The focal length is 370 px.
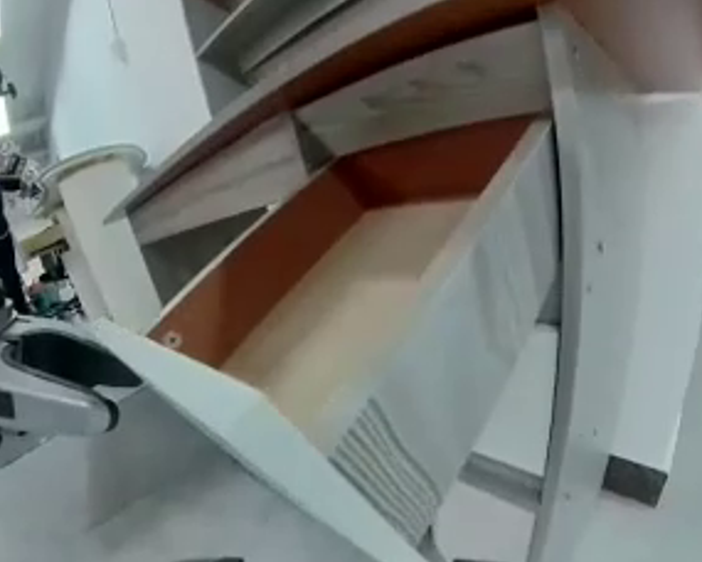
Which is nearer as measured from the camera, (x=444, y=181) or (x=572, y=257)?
(x=572, y=257)

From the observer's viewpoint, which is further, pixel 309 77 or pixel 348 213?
pixel 348 213

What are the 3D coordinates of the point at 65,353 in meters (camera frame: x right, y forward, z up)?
(-0.193, 0.211, -0.039)

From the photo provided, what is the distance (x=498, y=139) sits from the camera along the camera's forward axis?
0.717ft

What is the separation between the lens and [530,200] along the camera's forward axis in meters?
0.17

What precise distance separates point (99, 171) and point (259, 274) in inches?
46.91

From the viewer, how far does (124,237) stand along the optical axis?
1.18 metres

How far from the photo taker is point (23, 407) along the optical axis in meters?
0.15

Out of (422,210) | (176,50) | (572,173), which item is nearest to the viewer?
(572,173)

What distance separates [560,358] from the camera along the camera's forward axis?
0.22 metres

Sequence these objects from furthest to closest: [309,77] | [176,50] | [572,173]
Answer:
[176,50] → [309,77] → [572,173]

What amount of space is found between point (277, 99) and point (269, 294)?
0.14m

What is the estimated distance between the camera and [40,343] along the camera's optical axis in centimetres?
20.0

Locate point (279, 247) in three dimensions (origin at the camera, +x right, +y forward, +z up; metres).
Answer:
(-0.048, 0.256, 0.023)

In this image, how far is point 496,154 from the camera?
226 millimetres

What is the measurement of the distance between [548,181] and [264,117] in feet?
0.69

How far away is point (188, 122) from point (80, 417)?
1192 mm

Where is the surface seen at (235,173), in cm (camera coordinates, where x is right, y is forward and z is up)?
(-10.9, 35.8, 10.6)

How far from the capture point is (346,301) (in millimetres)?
235

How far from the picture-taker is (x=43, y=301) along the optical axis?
289.2 cm

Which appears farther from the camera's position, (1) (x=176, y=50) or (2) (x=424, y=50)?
(1) (x=176, y=50)

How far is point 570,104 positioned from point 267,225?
187 millimetres

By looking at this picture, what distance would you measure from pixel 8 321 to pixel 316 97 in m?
0.26
